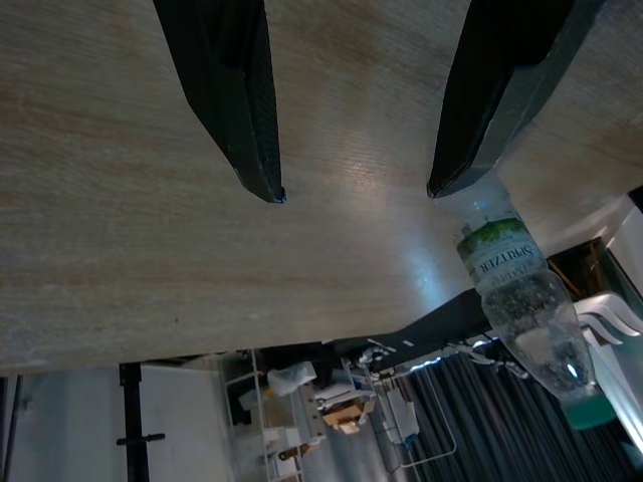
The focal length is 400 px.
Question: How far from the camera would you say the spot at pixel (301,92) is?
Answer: 21.3 cm

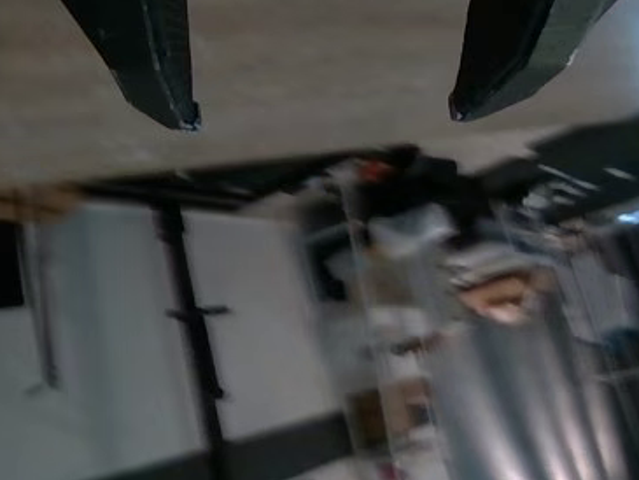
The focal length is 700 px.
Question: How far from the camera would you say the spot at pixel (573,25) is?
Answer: 8.2 cm

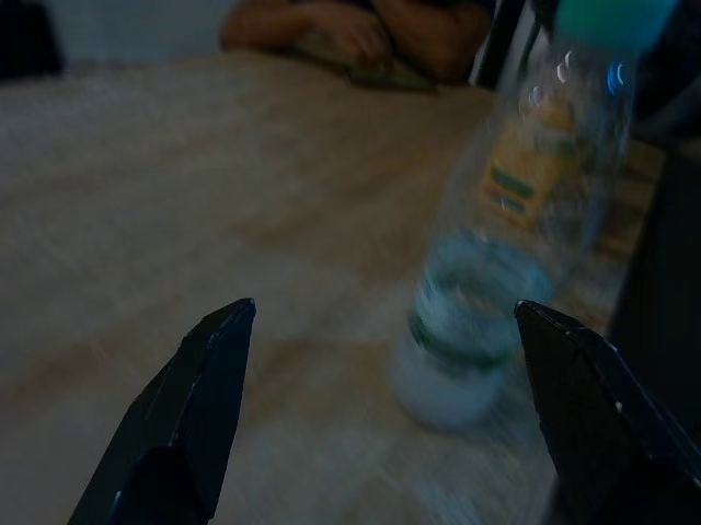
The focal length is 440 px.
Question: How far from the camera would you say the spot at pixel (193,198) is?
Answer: 42.5 cm

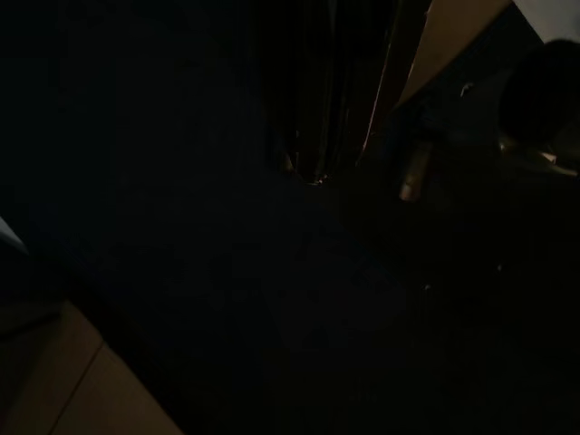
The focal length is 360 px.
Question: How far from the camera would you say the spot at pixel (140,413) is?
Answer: 70.0 cm

